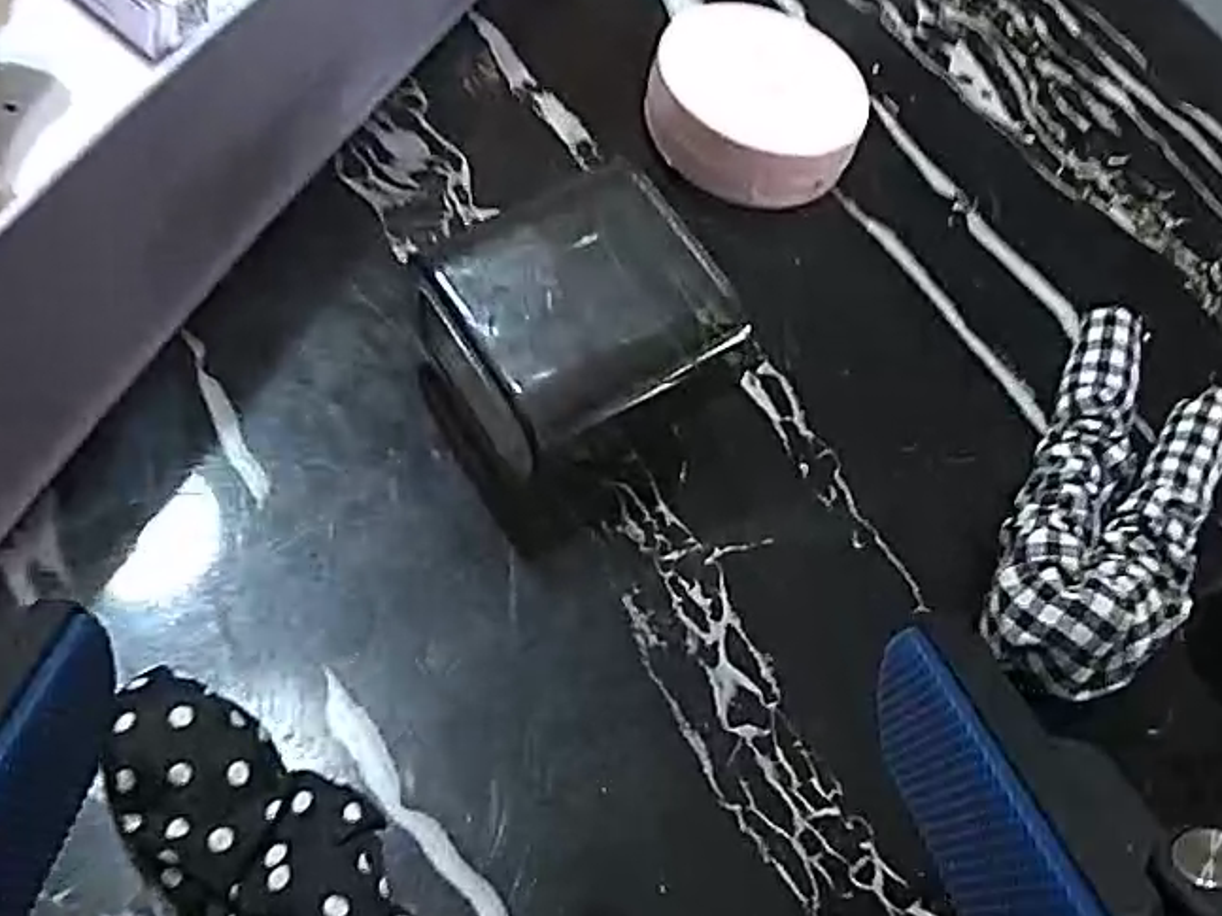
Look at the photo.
To tow the polka-dot scrunchie toward the nearer side edge of the picture, do you pull it right? Format: JSON
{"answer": "no"}
Answer true or false: the round pink compact is to the right of the polka-dot scrunchie. Format: JSON
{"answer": "true"}
With only the camera's flash as light, would the polka-dot scrunchie receive more flash light than the round pink compact? Format: JSON
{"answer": "yes"}
For which would a laser rangefinder at the camera measure a shorter light flight time: the round pink compact or the polka-dot scrunchie? Format: JSON
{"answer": "the polka-dot scrunchie"}
